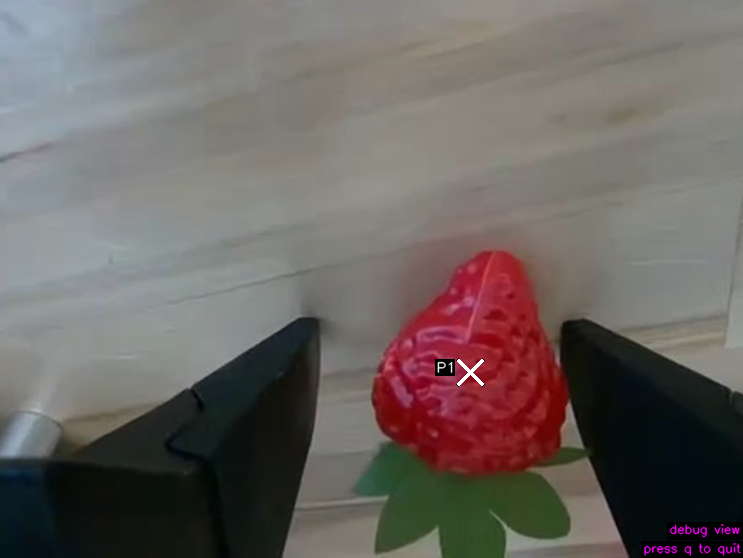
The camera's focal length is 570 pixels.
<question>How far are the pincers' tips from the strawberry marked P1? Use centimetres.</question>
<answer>2.1 centimeters away.</answer>
